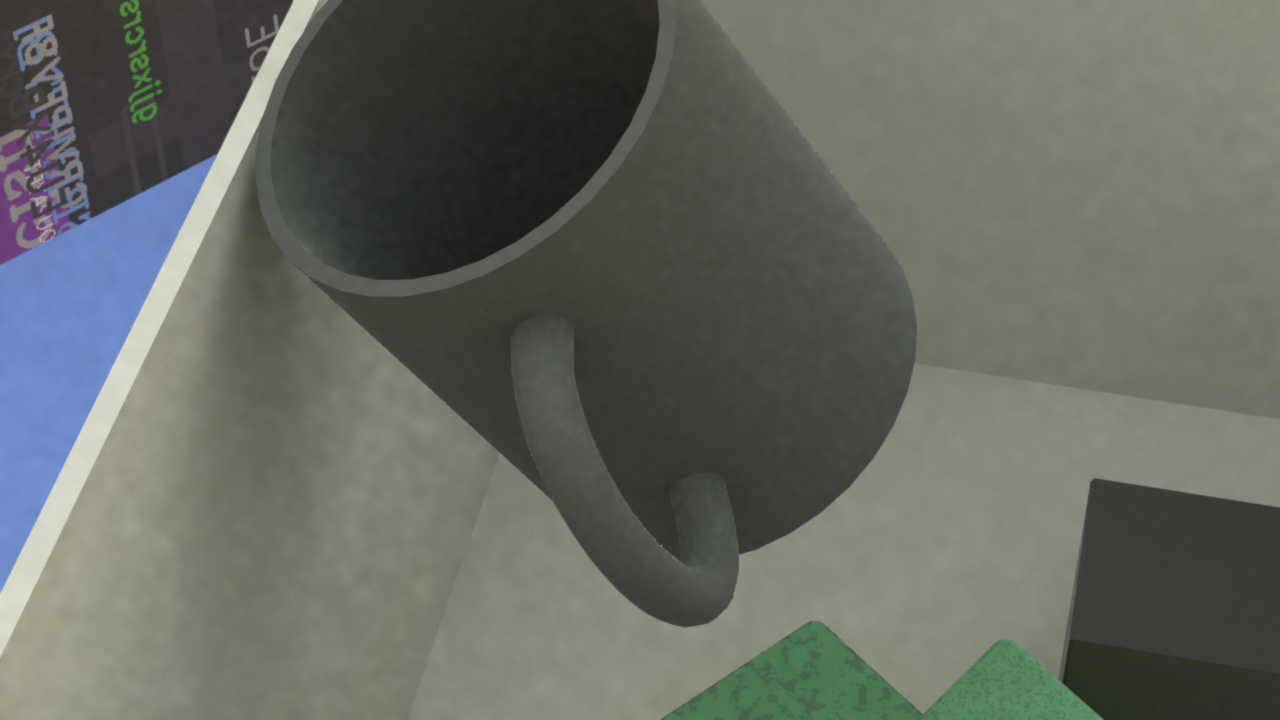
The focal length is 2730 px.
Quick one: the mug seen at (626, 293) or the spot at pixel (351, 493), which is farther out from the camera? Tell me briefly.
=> The spot at pixel (351, 493).
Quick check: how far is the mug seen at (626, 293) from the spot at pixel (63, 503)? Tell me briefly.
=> approx 94 mm
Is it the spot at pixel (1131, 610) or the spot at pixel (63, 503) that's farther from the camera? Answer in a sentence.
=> I'd go with the spot at pixel (1131, 610).
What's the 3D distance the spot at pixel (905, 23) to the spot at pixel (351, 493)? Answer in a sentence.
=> They're about 182 mm apart.
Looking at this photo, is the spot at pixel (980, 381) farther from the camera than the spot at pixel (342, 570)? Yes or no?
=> yes
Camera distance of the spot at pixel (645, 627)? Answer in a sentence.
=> The camera is 660 mm from the spot at pixel (645, 627).
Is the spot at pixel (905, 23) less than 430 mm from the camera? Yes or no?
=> no
